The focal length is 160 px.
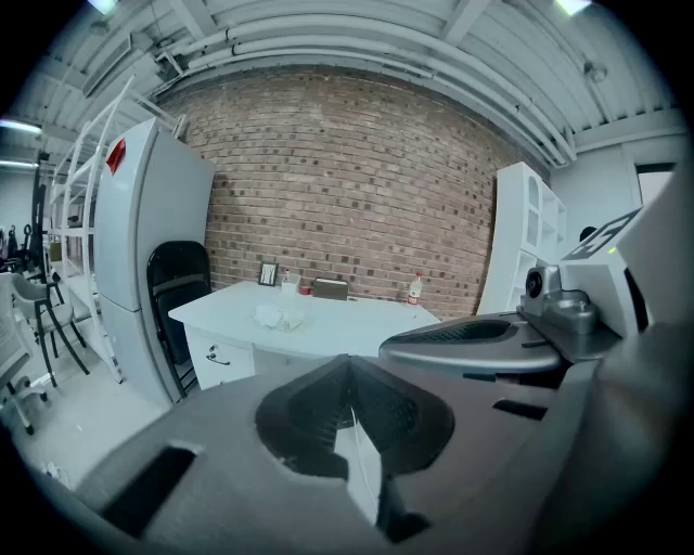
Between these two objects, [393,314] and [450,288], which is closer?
[393,314]

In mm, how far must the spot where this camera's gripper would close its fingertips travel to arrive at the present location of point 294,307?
683

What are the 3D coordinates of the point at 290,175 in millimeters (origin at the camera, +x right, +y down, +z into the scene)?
(-358, -632, 907)

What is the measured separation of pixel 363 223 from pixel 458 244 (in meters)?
0.73

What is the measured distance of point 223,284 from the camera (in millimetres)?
988

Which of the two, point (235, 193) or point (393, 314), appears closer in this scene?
point (393, 314)

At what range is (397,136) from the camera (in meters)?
0.91

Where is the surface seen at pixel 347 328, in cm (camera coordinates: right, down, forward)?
(0.2, 20.9, 61.6)

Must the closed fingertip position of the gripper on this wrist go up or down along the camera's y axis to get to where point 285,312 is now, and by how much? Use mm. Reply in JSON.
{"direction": "down", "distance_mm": 73}

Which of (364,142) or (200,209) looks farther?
(364,142)

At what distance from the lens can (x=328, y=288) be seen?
3.006 ft

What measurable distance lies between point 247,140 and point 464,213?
1.64 m

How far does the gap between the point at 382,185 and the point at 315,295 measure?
80.2 cm

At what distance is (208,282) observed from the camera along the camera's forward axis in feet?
2.95

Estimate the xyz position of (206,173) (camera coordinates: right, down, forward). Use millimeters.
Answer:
(-858, -621, 720)

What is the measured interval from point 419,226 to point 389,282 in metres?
0.43

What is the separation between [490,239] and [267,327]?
5.379ft

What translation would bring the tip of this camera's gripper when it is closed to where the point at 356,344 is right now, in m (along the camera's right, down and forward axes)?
(0.023, 0.177, 0.411)

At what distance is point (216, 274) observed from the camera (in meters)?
0.97

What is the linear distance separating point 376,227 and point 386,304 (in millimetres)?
490

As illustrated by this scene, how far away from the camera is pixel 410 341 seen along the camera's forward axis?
3.74 inches

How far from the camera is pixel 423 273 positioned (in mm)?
1081

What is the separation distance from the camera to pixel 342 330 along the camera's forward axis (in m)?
0.60

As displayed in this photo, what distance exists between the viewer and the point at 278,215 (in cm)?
94.6

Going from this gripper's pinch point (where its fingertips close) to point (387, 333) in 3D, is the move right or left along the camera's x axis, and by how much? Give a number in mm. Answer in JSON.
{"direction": "right", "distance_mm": 155}
